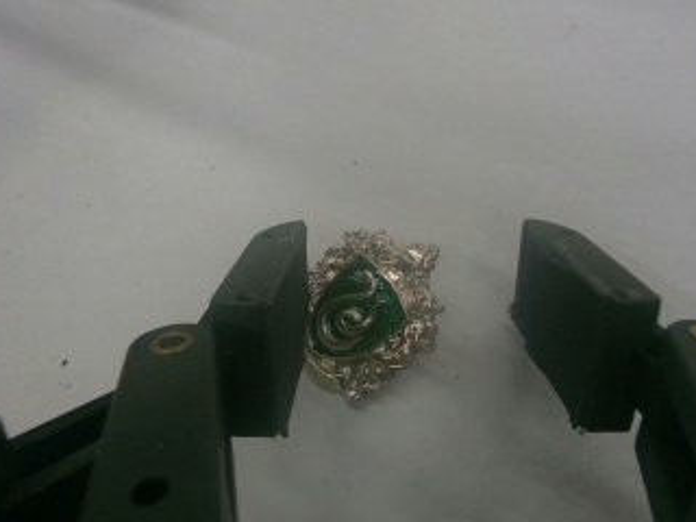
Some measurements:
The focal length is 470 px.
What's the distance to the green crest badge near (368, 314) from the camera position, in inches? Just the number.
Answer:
4.0
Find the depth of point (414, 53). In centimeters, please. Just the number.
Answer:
15.0
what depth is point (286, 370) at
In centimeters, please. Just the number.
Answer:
7.7
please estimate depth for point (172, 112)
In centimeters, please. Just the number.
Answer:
15.3
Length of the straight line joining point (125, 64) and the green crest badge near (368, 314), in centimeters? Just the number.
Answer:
13.0
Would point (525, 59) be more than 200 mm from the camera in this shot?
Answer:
nope
